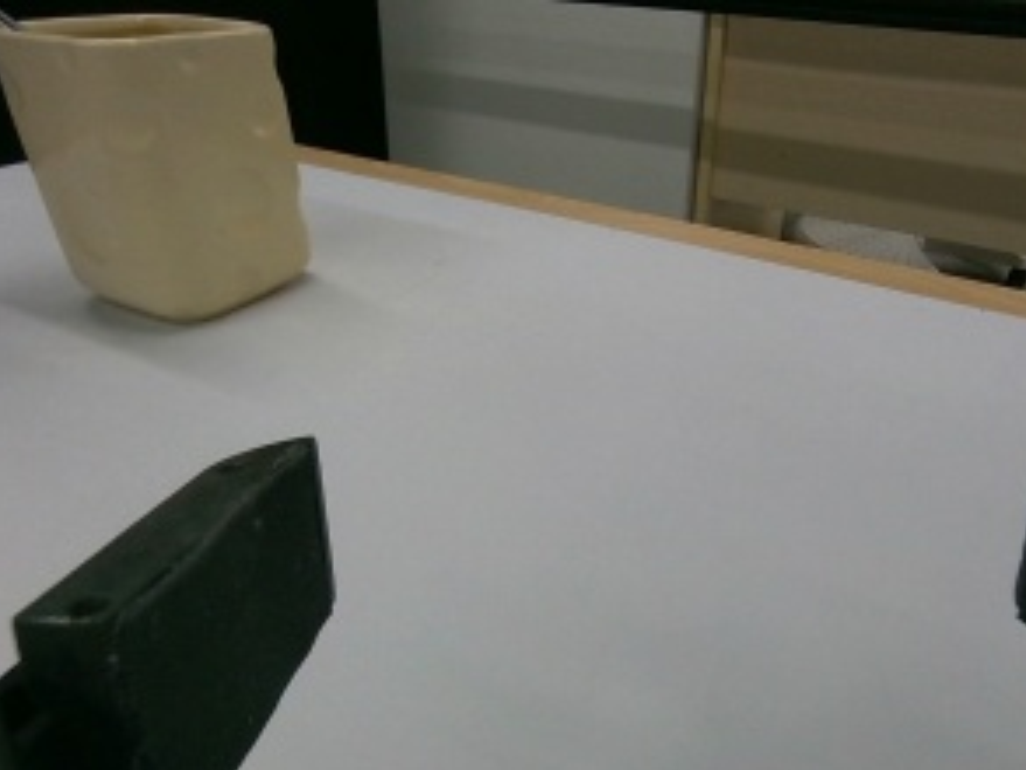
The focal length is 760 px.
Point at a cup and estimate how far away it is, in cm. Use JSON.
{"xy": [141, 92], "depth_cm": 26.9}
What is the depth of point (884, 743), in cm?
16.4
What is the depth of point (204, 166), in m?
0.294
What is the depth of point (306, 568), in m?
0.087
